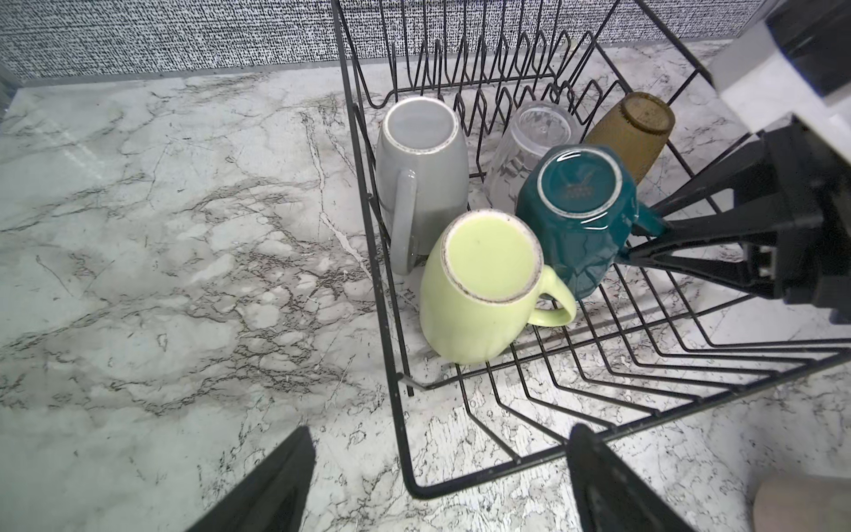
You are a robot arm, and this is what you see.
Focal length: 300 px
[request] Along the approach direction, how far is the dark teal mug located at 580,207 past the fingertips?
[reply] roughly 11.5 cm
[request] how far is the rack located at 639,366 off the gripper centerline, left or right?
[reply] right by 18.2 cm
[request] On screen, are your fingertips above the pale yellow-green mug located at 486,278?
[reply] no
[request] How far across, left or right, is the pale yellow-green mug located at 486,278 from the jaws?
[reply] right by 2.7 cm
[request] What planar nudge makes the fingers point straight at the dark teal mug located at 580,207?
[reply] right by 8.8 cm and up by 3.9 cm
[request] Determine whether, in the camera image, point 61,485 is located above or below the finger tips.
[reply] below
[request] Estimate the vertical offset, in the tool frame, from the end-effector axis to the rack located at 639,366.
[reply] down by 10.2 cm
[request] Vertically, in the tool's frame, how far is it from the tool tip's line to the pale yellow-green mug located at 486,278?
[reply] up by 1.3 cm
